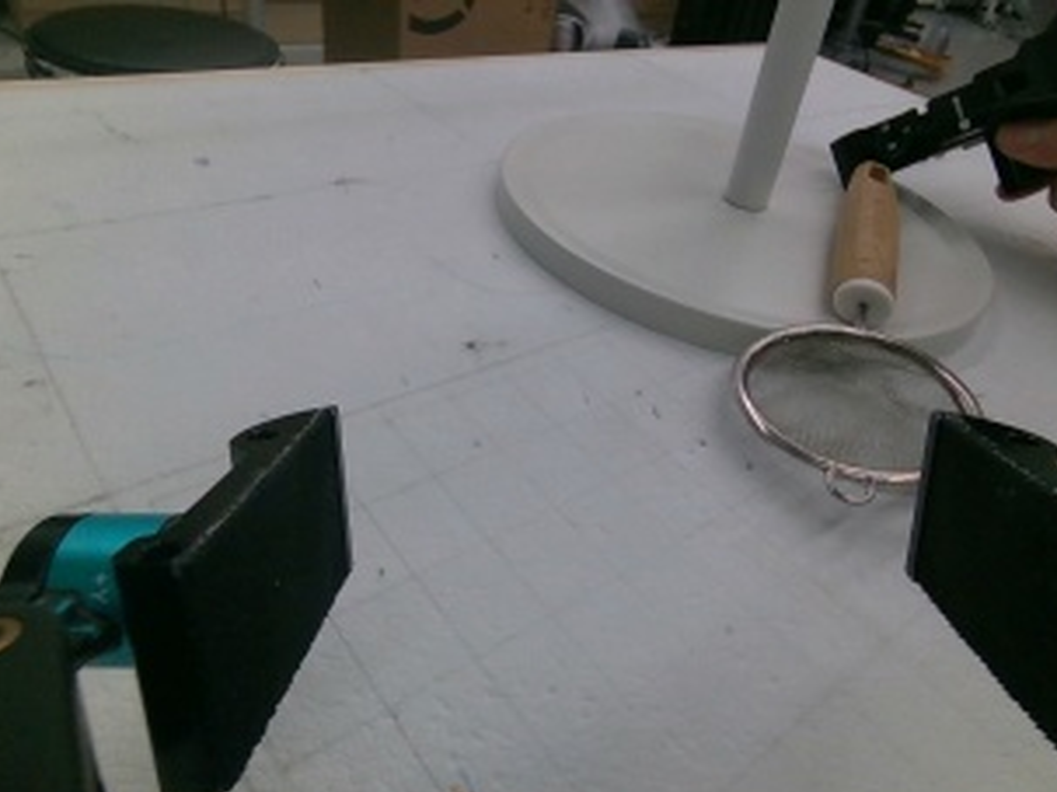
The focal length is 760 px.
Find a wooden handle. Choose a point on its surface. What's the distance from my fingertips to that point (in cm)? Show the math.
Where the fingertips would meet: at (627, 461), depth ≈ 11.2 cm
Wooden handle: at (863, 252), depth ≈ 27.2 cm
Forward = object depth - fingertip depth = 27.2 - 11.2 = 16.0 cm
Right of the fingertips ≈ 10.1 cm
Down from the fingertips ≈ -6.6 cm
Total distance = √(forward² + right² + down²) = √(16.0² + 10.1² + (-6.6)²) = 20.0 cm
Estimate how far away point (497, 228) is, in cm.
30.0
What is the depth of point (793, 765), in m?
0.142
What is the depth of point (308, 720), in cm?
13.4
